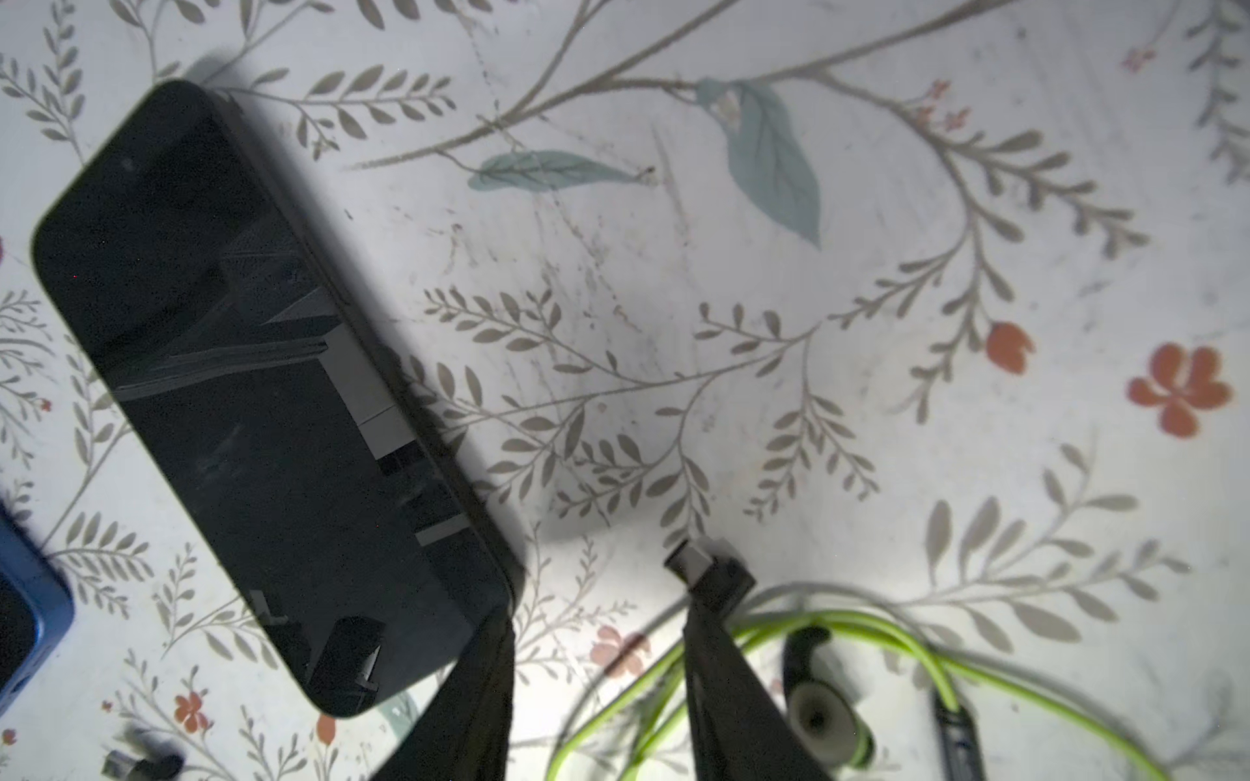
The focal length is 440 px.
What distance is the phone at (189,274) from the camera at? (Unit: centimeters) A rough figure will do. 11 cm.
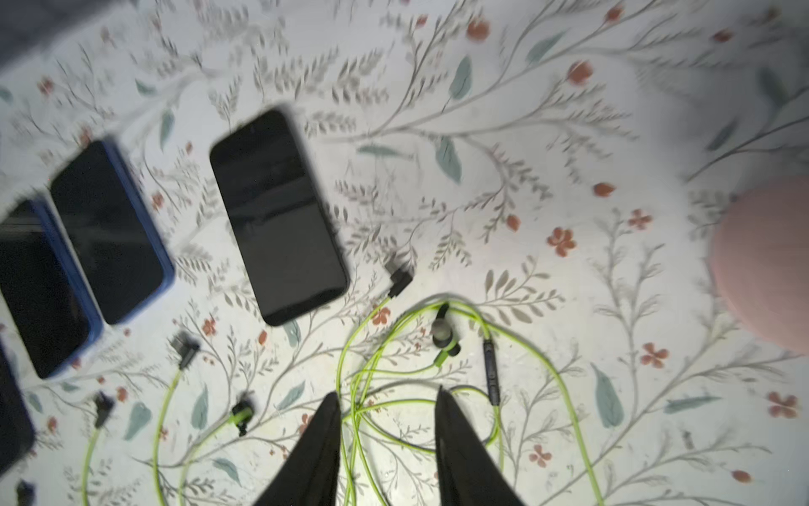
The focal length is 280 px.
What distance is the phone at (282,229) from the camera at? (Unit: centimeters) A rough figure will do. 21 cm.
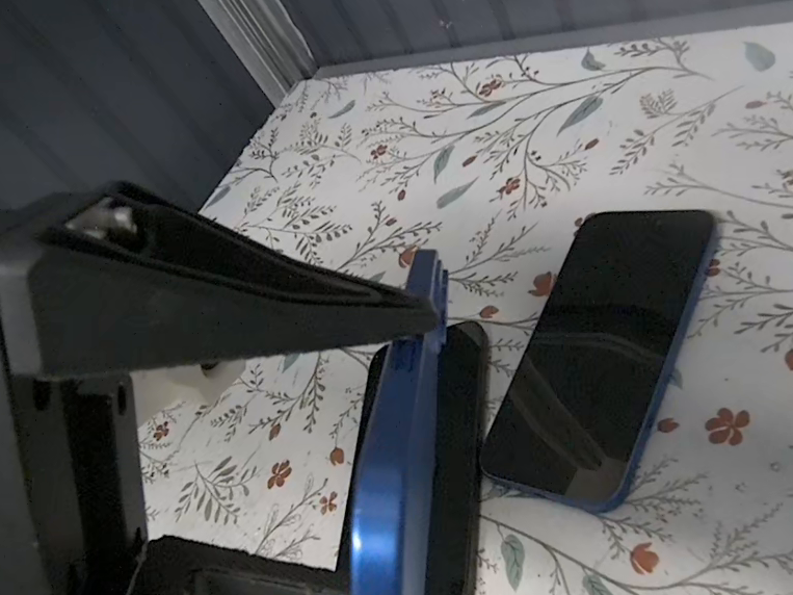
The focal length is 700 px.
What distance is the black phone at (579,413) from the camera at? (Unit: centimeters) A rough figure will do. 31 cm.
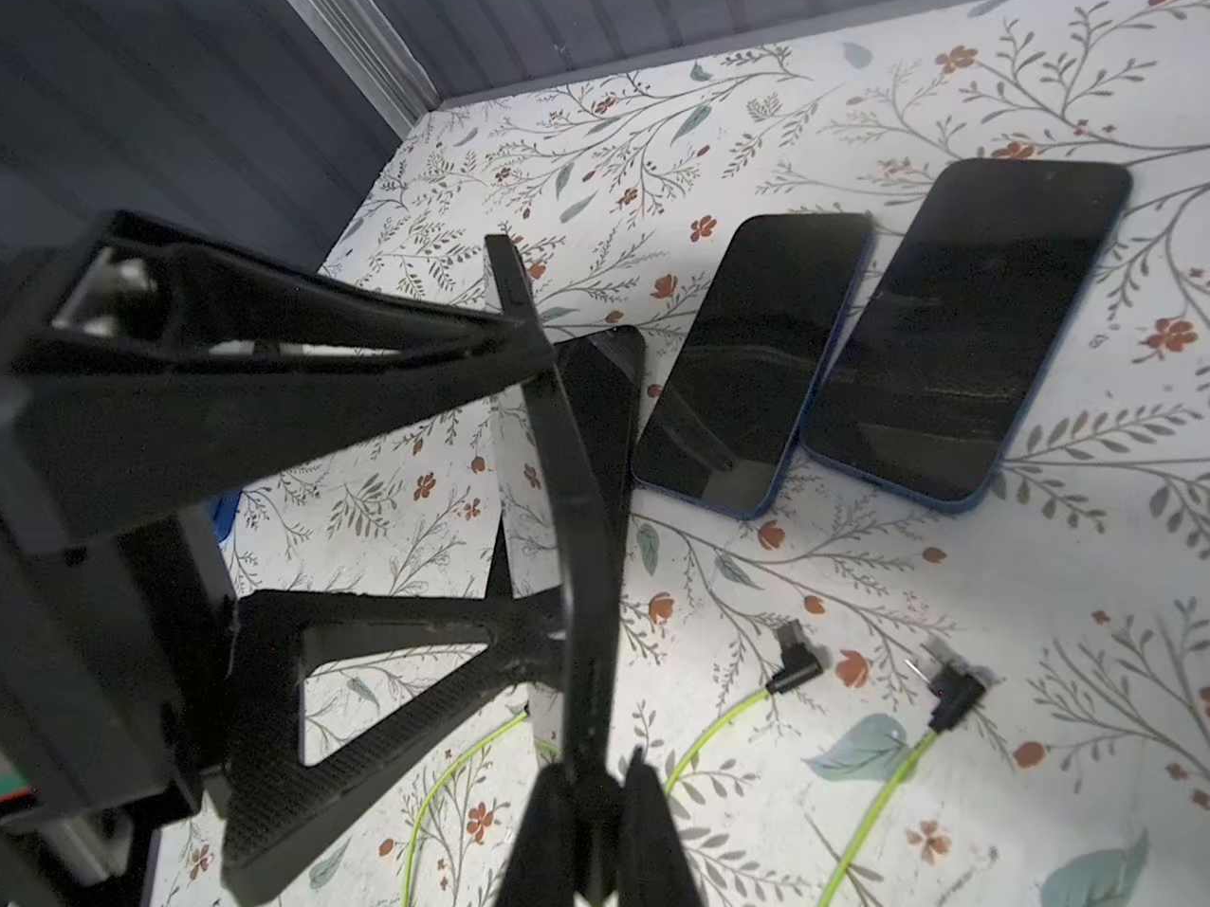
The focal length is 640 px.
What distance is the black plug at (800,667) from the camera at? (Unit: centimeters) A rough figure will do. 22 cm.
